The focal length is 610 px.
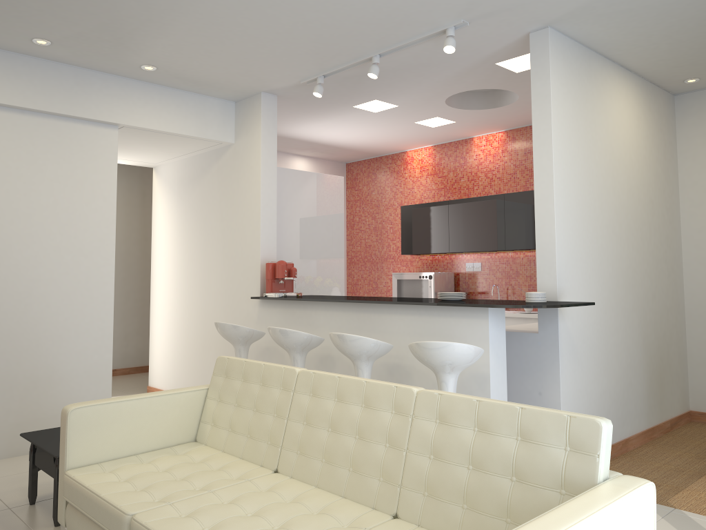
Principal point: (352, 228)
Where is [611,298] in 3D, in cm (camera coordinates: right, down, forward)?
(205, 55, 484)

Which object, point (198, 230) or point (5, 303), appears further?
point (198, 230)

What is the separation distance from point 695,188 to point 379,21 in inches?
145

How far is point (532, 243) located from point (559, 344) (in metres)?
2.70

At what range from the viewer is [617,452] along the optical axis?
15.5ft

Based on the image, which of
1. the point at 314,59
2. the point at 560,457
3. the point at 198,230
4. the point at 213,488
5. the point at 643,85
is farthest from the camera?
the point at 198,230

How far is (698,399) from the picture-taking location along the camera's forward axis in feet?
19.1

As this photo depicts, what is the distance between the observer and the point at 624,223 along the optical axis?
510 cm

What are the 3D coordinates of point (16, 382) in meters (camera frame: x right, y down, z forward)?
(-2.66, 1.21, 4.82)

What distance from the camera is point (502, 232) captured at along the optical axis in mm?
7078

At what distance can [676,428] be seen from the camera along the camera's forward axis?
557cm

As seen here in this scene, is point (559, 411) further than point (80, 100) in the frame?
No

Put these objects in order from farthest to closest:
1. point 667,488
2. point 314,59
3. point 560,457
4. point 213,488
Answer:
point 314,59 → point 667,488 → point 213,488 → point 560,457

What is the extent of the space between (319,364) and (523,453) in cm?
315

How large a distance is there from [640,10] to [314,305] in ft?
10.8

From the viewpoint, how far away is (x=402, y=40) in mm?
4681

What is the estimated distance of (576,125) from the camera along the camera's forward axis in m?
4.61

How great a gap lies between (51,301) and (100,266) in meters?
0.49

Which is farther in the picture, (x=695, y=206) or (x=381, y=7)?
(x=695, y=206)

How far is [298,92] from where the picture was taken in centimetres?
599

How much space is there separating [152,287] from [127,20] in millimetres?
3915

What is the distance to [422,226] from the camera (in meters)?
7.96

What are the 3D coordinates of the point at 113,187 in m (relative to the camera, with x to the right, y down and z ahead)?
(-2.14, -0.37, 5.45)
